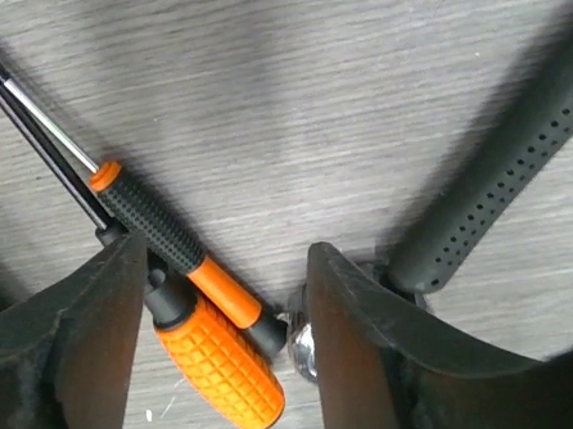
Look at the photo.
**Question:** In standard image pixel coordinates, would the check x(the black-handled hammer at 522,140) < x(the orange gridded handle at 228,365) pass?
**Answer:** No

**Question:** If a laser pointer held at the black-handled hammer at 522,140 put its dot on the orange gridded handle at 228,365, in which direction across the image was it shining, left or right?
**Answer:** Left

